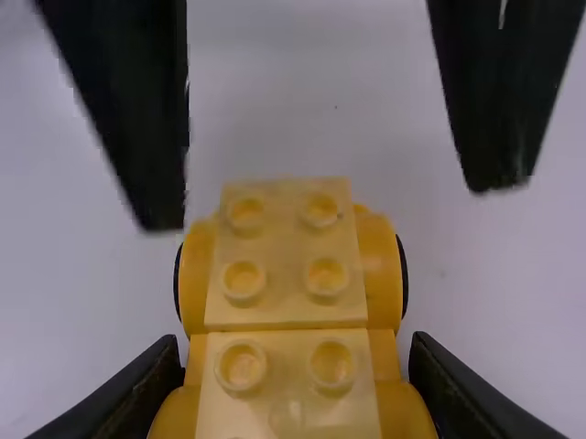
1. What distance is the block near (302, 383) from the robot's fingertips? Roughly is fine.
0.03 metres
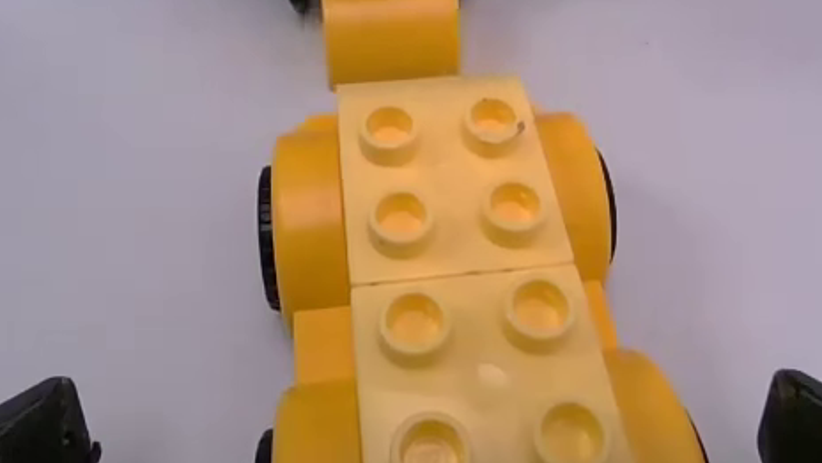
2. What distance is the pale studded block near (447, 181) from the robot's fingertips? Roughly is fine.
0.03 metres
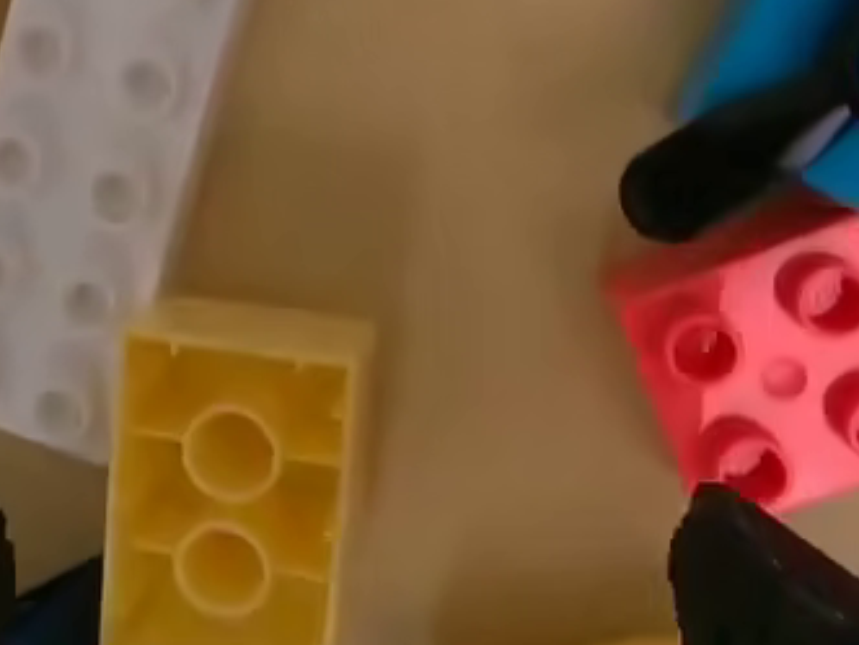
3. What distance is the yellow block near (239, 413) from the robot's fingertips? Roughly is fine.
0.04 metres
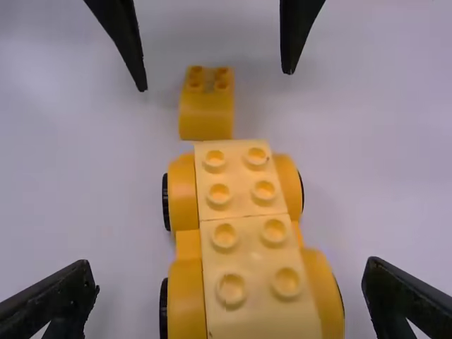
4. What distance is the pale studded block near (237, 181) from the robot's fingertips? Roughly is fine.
0.03 metres
